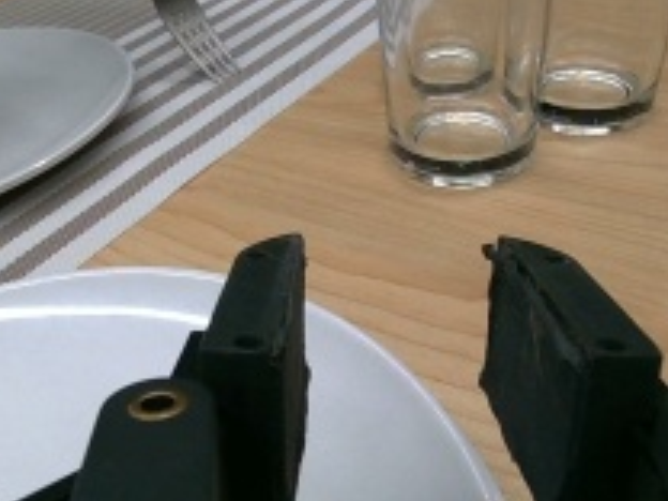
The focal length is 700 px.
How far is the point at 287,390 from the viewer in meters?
0.078

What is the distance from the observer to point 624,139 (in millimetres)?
276

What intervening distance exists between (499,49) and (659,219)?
0.079 metres

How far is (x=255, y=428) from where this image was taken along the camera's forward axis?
76 mm

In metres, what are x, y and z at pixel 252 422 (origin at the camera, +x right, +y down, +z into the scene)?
(-0.009, 0.019, 0.076)

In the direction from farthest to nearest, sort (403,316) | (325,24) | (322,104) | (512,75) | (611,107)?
(325,24)
(322,104)
(611,107)
(512,75)
(403,316)

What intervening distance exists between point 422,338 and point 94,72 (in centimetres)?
23.9

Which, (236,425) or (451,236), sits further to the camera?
(451,236)

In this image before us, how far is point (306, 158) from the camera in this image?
289mm

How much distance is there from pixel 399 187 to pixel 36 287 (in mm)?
132

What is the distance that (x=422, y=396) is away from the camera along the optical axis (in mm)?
154

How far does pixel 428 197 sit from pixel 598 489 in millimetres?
188

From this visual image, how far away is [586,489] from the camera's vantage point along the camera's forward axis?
7.6 centimetres

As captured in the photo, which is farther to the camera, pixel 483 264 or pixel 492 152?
pixel 492 152

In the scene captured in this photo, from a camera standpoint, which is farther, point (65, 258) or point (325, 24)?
point (325, 24)

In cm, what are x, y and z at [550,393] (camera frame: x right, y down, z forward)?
(2.5, 1.7, 8.0)

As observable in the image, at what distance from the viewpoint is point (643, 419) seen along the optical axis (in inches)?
2.86

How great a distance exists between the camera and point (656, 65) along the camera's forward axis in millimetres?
272

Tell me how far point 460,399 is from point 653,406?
0.374 feet

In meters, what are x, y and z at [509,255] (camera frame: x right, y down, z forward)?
(0.025, 0.001, 0.098)

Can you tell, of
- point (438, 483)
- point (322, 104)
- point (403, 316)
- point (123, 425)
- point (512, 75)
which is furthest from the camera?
point (322, 104)

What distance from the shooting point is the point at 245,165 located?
29.1cm

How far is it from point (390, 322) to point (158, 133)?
0.544 feet
